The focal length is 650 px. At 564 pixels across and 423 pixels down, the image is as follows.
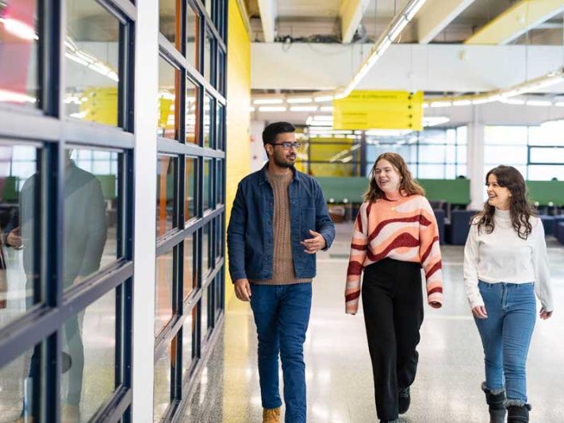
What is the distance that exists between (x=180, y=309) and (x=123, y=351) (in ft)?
4.37

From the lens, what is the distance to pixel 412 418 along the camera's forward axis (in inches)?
162

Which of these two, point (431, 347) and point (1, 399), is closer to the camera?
point (1, 399)

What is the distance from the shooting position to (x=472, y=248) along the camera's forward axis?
3.85 metres

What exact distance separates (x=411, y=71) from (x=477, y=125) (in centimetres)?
1010

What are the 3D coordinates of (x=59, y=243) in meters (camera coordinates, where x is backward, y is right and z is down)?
(-1.85, -0.63, 0.09)

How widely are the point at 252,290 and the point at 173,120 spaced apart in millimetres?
1587

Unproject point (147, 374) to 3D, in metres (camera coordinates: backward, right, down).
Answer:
(-3.10, -0.64, 0.78)

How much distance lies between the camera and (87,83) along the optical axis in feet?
51.1

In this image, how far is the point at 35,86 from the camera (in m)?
1.84

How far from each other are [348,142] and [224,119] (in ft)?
57.9

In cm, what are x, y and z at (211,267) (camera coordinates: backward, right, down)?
(-622, -67, 54)

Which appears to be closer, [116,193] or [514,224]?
[116,193]

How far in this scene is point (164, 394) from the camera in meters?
4.54

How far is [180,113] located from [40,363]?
253 cm

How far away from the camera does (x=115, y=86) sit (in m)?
3.12

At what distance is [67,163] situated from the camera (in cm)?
279

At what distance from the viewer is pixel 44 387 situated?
190 centimetres

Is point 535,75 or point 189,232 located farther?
point 535,75

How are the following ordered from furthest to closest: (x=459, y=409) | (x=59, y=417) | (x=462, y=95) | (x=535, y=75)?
(x=462, y=95) > (x=535, y=75) > (x=459, y=409) > (x=59, y=417)

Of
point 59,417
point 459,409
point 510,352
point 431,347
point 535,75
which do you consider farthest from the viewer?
point 535,75

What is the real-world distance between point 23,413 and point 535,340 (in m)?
4.61

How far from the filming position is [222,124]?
708cm
